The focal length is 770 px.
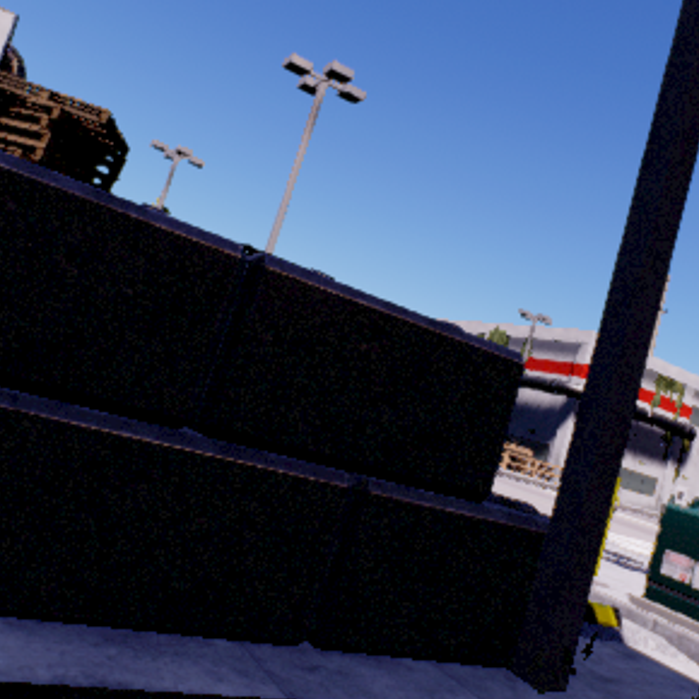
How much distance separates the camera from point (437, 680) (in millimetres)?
4455

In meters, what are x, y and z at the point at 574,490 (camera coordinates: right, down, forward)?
(1.48, 0.90, 4.97)

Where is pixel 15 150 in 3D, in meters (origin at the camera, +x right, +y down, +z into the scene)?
(-4.79, -2.93, 11.45)

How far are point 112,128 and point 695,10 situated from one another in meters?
9.67

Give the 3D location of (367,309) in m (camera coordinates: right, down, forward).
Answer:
(0.12, -0.24, 4.35)

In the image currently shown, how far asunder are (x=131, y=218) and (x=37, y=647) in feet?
6.28

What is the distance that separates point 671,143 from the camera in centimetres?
505

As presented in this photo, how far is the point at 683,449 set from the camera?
58568 mm

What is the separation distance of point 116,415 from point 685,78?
14.1 ft

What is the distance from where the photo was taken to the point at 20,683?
3.10 m

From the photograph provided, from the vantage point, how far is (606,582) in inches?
347

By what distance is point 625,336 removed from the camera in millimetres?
4946

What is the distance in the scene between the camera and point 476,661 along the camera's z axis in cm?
491

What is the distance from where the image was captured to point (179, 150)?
34427 millimetres

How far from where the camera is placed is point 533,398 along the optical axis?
56.8 metres

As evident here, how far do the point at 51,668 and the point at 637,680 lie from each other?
429 centimetres
